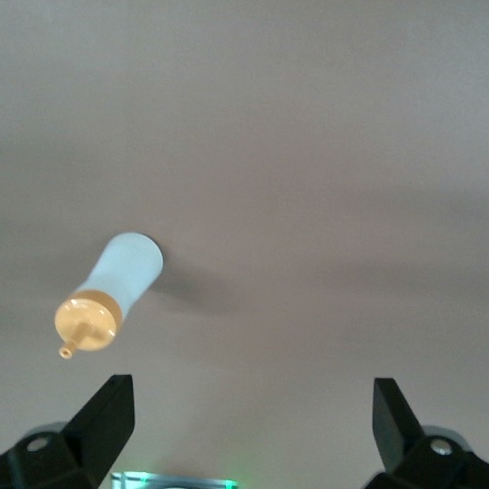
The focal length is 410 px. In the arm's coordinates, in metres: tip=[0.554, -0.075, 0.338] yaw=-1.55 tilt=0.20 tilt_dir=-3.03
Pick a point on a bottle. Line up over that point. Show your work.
Bottle: pixel (89, 319)
Where the gripper would land: (265, 199)
Gap right in the image ~ -0.154 m
Gap up in the image ~ -0.070 m
Image right, in the arm's axes = (cos(yaw), sin(yaw)) = (cos(-1.55), sin(-1.55)) = (0.021, -1.000)
Image up, in the arm's axes = (-sin(yaw), cos(yaw)) = (1.000, 0.021)
Move = gap right * image right + gap up * image up = -0.154 * (0.021, -1.000) + (-0.070) * (1.000, 0.021) = (-0.073, 0.153) m
Goal = tip + move = (0.554, -0.075) + (-0.073, 0.153) = (0.481, 0.078) m
Length of the move = sqrt((-0.073)**2 + 0.153**2) = 0.170 m
Lined up already (within 0.02 m)? 0.170 >= 0.02, so no
